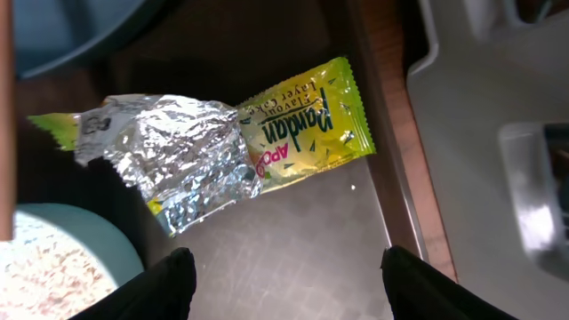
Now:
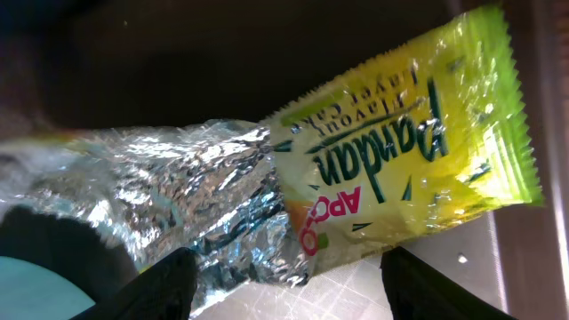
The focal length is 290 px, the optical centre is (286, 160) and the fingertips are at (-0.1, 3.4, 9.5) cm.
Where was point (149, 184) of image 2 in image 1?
[159, 145]
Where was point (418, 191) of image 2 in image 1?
[318, 146]
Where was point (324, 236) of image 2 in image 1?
[268, 173]
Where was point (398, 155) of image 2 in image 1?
[308, 127]
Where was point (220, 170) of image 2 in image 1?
[205, 137]
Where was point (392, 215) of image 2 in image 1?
[305, 159]
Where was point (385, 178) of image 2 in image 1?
[301, 139]
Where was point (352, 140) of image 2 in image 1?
[283, 118]
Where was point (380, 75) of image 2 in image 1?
[297, 85]
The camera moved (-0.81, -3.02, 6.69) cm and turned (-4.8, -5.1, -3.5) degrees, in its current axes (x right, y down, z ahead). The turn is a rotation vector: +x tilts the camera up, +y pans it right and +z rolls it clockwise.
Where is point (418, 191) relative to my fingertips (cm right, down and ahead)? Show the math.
In image 1: (318, 146)
Lens distortion: small
Without the rotation = (318, 146) rotated by (4.8, 5.1, 3.5) degrees = (346, 124)
Disparity in x = 346 - 418 = -72 px
Pixels from centre = 346 - 286 = 60 px
Depth = (focal length · move right - pixels from centre · move ahead) / disparity = (290 · (-0.81) - 60 · 6.69) / (-72) = (-234.9 - 401.4) / (-72) = -636.3 / (-72) = 8.8 cm
Right of the camera = (x - centre x) · depth / focal length = (418 - 286) · 8.8 / 290 = 4.0 cm
Down from the camera = (y - centre y) · depth / focal length = (191 - 160) · 8.8 / 290 = 0.9 cm
From the fingertips = (right, down, depth) - fingertips = (4.0, 0.9, 8.8) - (-0.1, 3.4, 9.5) = (4.1, -2.5, -0.7) cm
Would closing now pinch that exact spot? no
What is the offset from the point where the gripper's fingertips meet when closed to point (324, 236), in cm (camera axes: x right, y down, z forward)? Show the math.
In image 1: (268, 173)
Lens distortion: small
Without the rotation = (268, 173) rotated by (4.8, 5.1, 3.5) degrees = (294, 148)
Disparity in y = 148 - 236 = -88 px
Pixels from centre = 148 - 160 = -12 px
Depth = (focal length · move down - pixels from centre · move ahead) / disparity = (290 · (-3.02) - (-12) · 6.69) / (-88) = (-875.8 - (-80.28)) / (-88) = -795.52 / (-88) = 9.0 cm
Right of the camera = (x - centre x) · depth / focal length = (324 - 286) · 9.0 / 290 = 1.2 cm
Down from the camera = (y - centre y) · depth / focal length = (236 - 160) · 9.0 / 290 = 2.4 cm
From the fingertips = (right, down, depth) - fingertips = (1.2, 2.4, 9.0) - (-0.1, 3.4, 9.5) = (1.3, -1.0, -0.5) cm
Would closing now pinch that exact spot? maybe
